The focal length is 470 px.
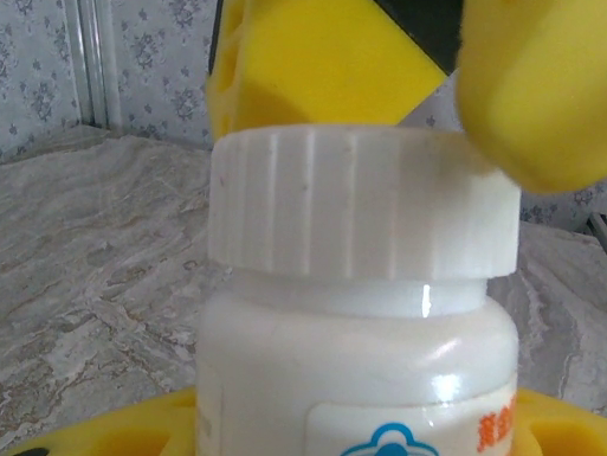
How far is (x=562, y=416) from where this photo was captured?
0.065 meters

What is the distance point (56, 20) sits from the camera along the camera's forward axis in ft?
2.012

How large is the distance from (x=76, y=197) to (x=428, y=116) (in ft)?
1.435

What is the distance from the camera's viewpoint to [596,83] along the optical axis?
3.4 cm

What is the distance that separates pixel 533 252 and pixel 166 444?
529mm

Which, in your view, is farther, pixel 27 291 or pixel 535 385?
pixel 27 291

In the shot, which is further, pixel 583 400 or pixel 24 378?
pixel 583 400

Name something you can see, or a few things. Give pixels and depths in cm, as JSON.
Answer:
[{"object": "bottle", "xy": [348, 408], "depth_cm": 4.6}]

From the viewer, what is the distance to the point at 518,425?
2.47 inches

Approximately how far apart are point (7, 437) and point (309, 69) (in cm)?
29.3

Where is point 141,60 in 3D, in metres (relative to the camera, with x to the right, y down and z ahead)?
(-0.228, -0.236, 0.671)

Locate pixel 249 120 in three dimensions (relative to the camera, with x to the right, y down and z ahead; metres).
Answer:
(-0.010, -0.021, 0.091)

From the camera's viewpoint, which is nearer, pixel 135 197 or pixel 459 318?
pixel 459 318

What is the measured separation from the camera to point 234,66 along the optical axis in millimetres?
98

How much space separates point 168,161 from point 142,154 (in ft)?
0.126

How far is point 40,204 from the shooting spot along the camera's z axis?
48.3 cm

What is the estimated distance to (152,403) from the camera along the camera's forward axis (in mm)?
77

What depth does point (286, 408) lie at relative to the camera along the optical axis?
4.7 centimetres
